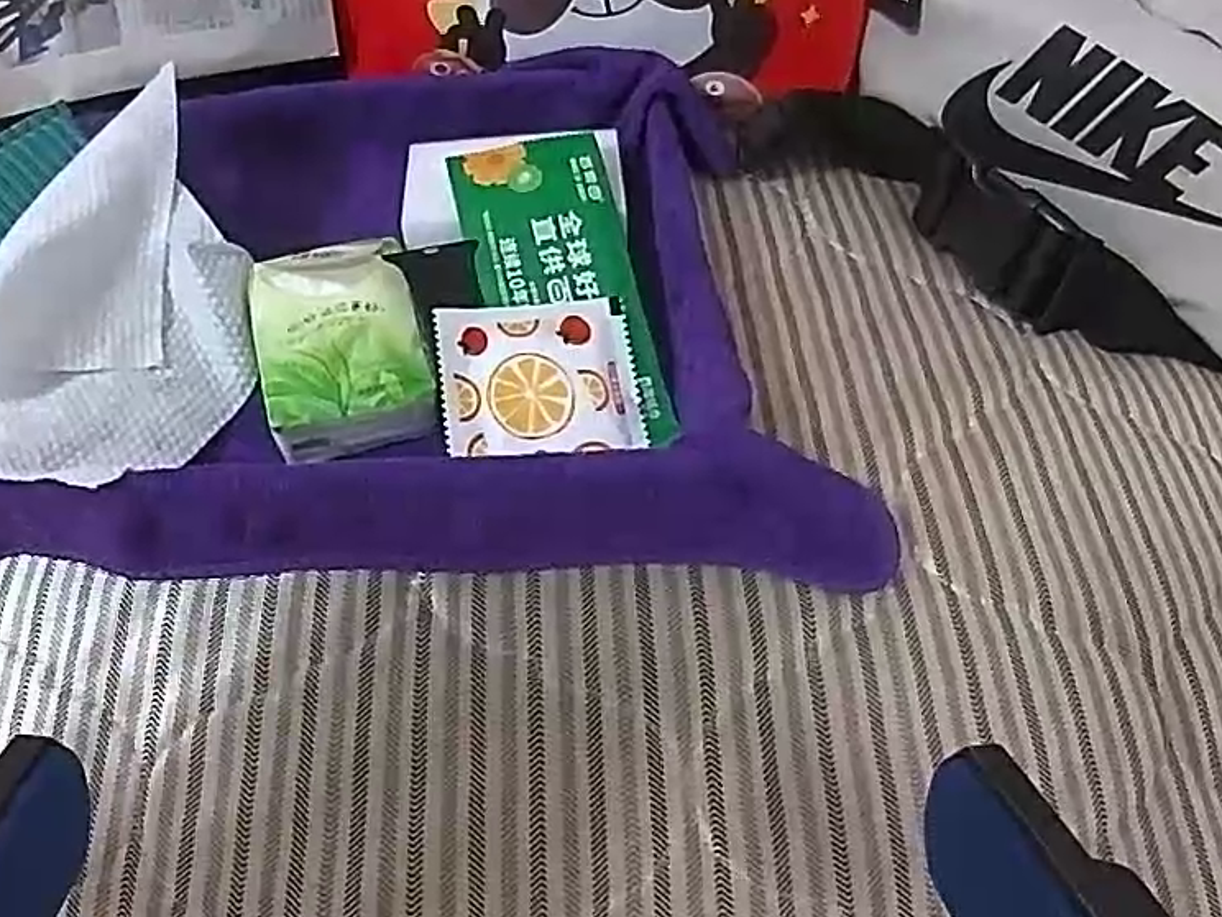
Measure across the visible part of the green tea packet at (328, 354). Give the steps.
Real size ≈ 5.5 cm
Endpoints: (258, 368), (426, 336)
Size in pixels = sqrt((426 - 258)^2 + (368 - 336)^2) = 171 px
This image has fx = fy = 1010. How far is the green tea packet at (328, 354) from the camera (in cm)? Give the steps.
Depth = focal length * real size / size in pixels = 1010 * 5.5 / 171 = 32.5 cm
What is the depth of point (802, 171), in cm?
41.3
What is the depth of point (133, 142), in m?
0.328
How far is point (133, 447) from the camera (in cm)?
30.8
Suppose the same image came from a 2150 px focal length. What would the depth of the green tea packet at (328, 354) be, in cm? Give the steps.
Depth = focal length * real size / size in pixels = 2150 * 5.5 / 171 = 69.2 cm
